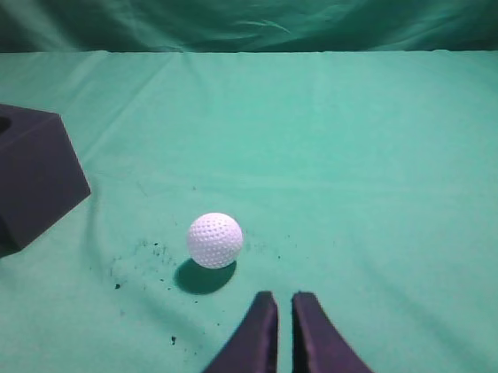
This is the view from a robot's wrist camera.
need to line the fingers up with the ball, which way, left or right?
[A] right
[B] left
[B] left
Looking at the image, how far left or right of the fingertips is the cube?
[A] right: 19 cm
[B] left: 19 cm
[B] left: 19 cm
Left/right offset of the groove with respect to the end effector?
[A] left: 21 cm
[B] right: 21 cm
[A] left: 21 cm
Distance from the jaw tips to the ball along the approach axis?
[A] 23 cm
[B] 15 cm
[B] 15 cm
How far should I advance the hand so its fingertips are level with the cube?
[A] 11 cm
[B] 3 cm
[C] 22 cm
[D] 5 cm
[C] 22 cm
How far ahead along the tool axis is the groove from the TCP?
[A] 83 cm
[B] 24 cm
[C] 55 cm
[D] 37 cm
[B] 24 cm
